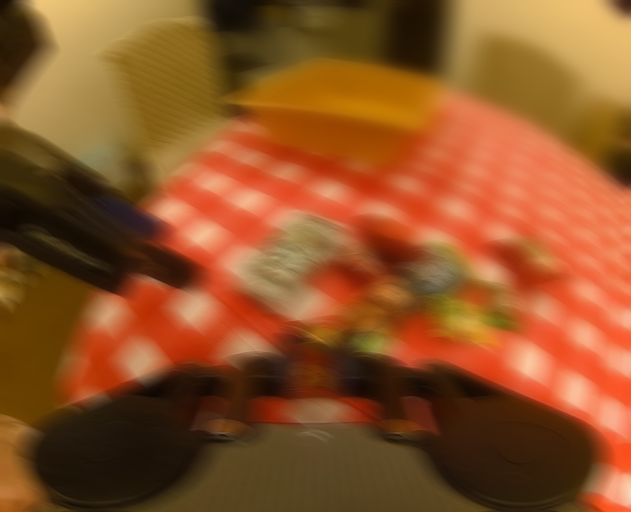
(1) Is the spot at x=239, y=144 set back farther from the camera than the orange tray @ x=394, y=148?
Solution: Yes
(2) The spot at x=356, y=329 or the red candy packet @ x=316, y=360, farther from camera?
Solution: spot at x=356, y=329
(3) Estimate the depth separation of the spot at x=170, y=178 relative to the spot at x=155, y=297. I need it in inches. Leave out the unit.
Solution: 27
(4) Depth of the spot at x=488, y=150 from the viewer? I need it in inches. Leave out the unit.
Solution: 14
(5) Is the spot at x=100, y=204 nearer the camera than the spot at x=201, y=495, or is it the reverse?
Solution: spot at x=201, y=495
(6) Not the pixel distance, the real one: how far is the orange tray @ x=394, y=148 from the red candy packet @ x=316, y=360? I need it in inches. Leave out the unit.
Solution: 9
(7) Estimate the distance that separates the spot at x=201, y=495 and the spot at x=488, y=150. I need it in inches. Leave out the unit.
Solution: 19
